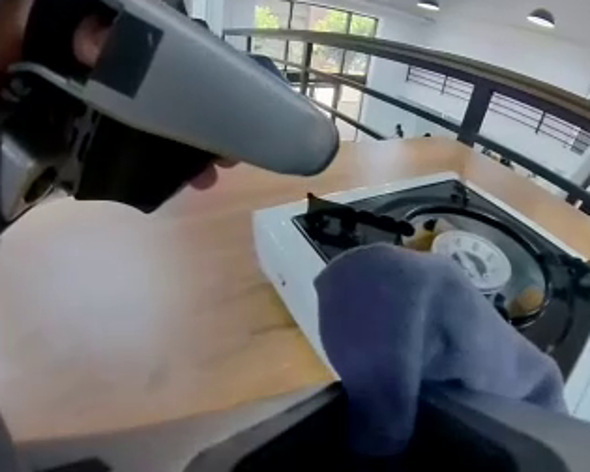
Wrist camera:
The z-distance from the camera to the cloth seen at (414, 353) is 0.08 m.
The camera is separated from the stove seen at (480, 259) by 0.19 m.
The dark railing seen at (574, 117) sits 0.45 m from the camera.
